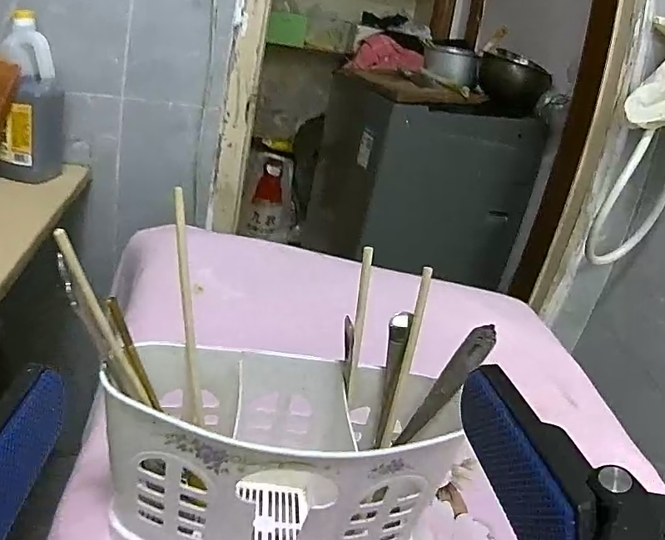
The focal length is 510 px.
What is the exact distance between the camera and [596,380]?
1033mm

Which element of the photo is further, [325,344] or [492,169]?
[492,169]

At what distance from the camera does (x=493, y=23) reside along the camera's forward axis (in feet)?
5.305

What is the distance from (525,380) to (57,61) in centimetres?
77.1

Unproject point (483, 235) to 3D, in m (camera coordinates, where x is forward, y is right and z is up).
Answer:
(1.400, 0.427, 0.092)

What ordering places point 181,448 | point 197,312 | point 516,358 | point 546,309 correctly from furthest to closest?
point 546,309, point 516,358, point 197,312, point 181,448

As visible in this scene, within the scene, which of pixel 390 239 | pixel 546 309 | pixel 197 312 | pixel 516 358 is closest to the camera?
pixel 197 312

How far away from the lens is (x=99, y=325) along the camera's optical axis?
0.709ft

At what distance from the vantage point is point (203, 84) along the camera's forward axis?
0.728 m

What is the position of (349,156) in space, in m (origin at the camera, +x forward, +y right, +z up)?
(1.394, 0.052, 0.311)

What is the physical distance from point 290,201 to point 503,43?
0.962 m

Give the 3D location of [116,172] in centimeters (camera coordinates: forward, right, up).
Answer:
(76.6, -34.7, 15.6)

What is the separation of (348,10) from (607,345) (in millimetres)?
1606

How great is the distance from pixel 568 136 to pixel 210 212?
0.761 m

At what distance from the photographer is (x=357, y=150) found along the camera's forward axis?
1.353 m

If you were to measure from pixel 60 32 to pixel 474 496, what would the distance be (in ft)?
2.605

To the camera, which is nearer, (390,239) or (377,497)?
(377,497)

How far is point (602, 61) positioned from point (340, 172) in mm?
815

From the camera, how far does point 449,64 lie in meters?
1.417

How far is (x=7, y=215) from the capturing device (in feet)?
1.832

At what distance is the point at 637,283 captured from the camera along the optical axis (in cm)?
94.4

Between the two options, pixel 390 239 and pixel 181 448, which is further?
pixel 390 239

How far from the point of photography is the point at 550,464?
8.1 centimetres
